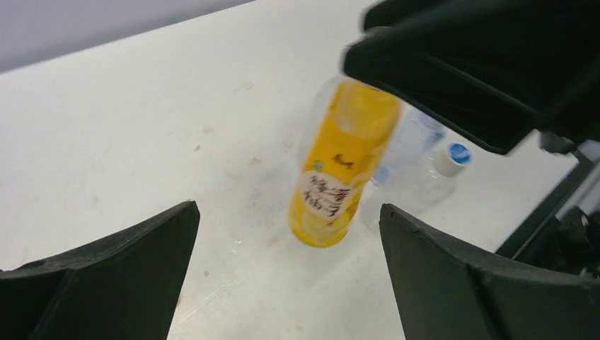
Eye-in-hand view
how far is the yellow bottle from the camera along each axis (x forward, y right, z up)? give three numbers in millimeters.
(165, 35, 34)
